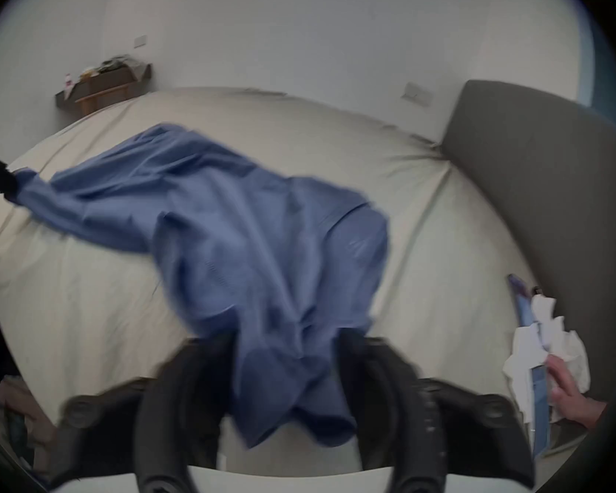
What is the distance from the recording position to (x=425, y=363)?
176 mm

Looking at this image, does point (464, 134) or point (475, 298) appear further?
point (464, 134)

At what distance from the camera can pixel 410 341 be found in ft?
0.626

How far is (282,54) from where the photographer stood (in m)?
0.912

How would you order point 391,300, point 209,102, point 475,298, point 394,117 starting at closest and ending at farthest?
point 391,300 → point 475,298 → point 209,102 → point 394,117

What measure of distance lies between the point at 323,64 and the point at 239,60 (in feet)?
1.803

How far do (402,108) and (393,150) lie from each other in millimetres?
678

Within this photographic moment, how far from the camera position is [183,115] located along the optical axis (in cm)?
50.3

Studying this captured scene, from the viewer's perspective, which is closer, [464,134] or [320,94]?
[464,134]

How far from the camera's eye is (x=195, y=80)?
3.480 feet

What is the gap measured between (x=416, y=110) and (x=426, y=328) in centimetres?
132.0

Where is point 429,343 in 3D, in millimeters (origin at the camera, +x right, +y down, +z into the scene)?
(135, 107, 192)

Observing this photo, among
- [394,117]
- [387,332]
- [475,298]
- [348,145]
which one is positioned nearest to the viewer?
[387,332]

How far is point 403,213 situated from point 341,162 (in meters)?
0.182

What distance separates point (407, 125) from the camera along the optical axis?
107.9 cm

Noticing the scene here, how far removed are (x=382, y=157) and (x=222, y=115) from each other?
50.8cm

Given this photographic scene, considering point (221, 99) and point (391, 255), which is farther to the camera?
point (221, 99)

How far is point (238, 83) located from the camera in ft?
3.504

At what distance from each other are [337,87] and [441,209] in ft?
3.466

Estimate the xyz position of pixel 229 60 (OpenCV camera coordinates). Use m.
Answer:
(-0.497, -1.227, 0.956)

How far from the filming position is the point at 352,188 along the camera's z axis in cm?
36.7

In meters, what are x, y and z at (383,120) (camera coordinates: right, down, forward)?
(0.482, -0.770, 1.096)

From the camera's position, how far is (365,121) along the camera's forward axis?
3.051ft
